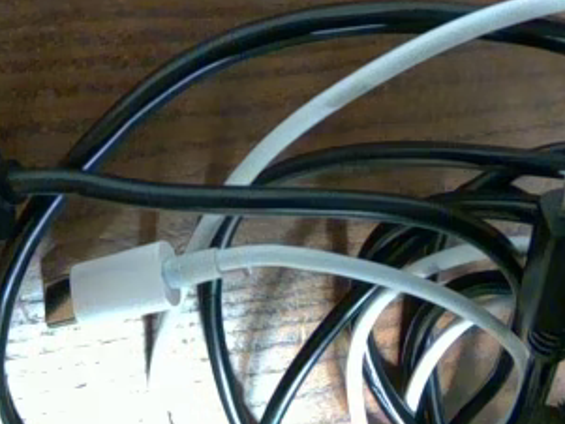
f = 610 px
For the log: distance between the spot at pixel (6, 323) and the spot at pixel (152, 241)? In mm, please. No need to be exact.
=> 27 millimeters
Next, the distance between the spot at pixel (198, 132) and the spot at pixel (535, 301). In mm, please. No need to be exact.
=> 59 millimeters
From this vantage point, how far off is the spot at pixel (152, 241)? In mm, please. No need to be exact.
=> 106 millimeters
